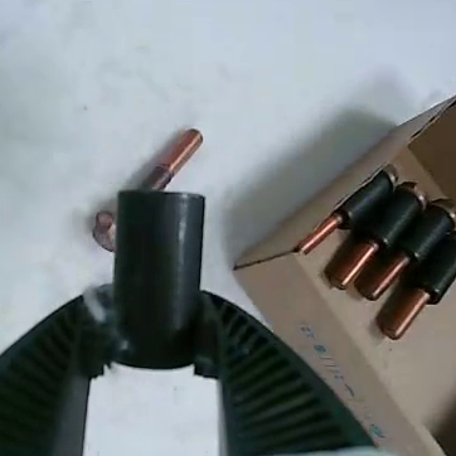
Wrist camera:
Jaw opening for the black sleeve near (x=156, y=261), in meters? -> ~0.019 meters.
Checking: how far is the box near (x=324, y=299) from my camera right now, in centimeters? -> ~21.7 centimeters.
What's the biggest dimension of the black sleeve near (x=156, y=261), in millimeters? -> ~38 millimeters.
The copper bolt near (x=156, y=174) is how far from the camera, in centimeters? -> ~25.4 centimeters.
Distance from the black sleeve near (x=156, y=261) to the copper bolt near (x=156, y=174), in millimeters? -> ~136 millimeters.
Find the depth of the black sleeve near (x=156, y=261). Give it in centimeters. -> ~12.1 centimeters.
